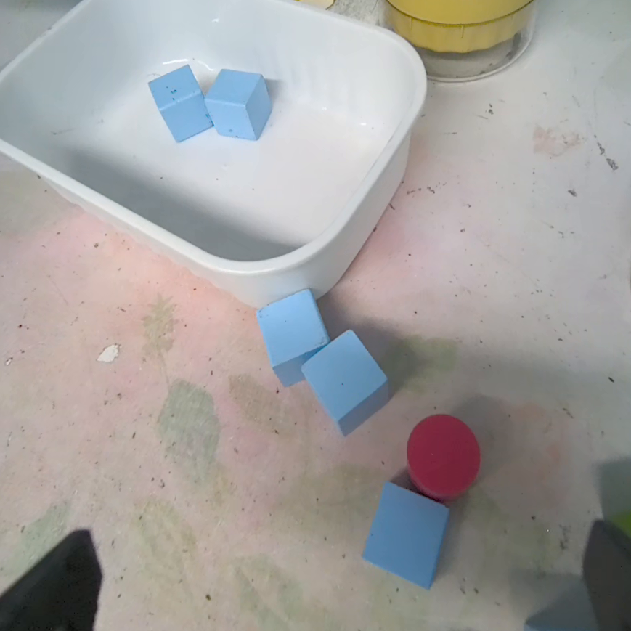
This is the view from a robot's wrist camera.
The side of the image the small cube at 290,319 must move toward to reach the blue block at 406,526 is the right.
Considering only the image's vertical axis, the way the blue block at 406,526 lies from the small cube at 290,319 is down.
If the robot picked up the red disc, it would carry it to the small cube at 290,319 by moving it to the left in the frame.
